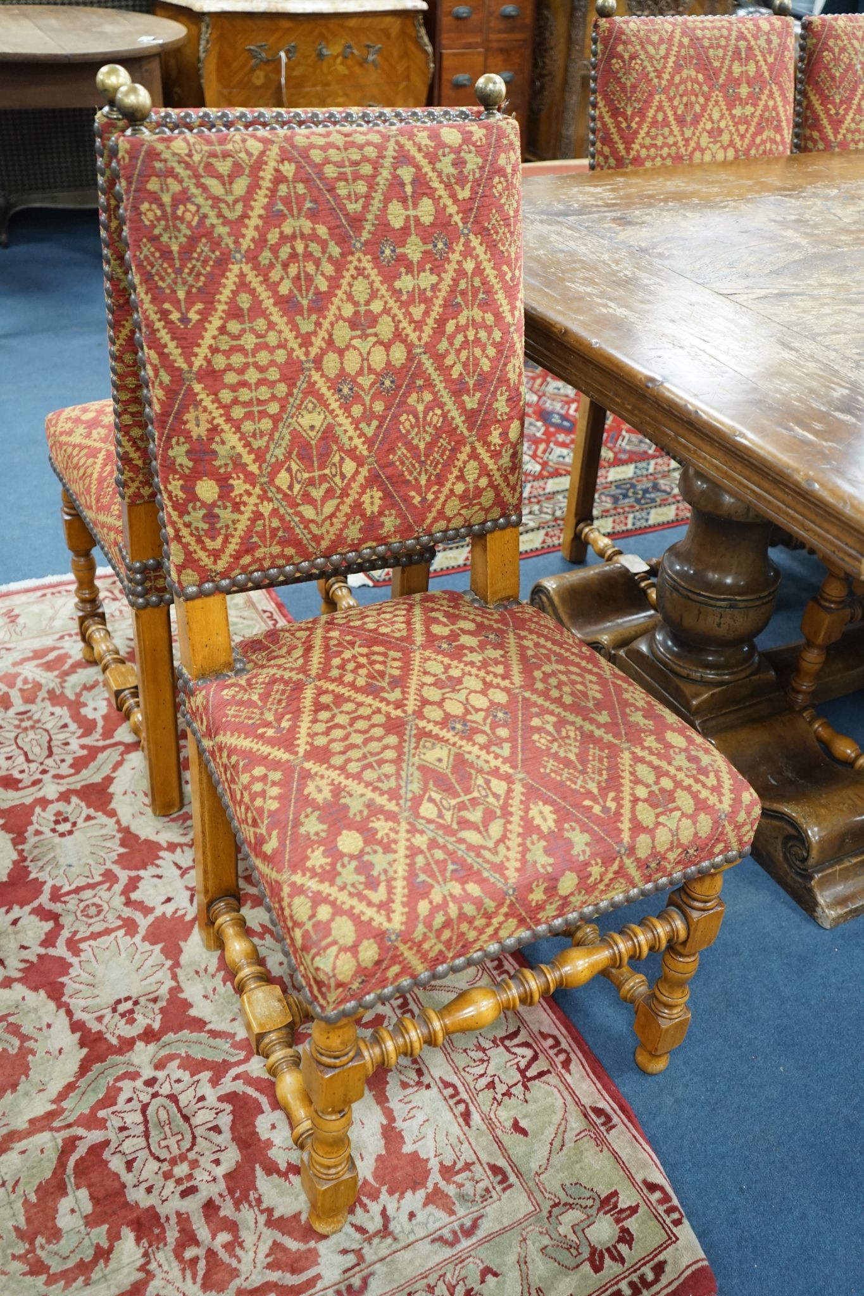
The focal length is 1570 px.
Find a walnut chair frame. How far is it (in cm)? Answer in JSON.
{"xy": [476, 1009], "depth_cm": 150.2}
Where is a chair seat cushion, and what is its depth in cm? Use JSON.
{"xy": [452, 786], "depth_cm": 145.8}
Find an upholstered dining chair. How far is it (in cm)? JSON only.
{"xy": [412, 691], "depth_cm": 156.0}
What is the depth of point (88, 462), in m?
1.931
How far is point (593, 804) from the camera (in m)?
1.467
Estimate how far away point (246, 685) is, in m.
1.574
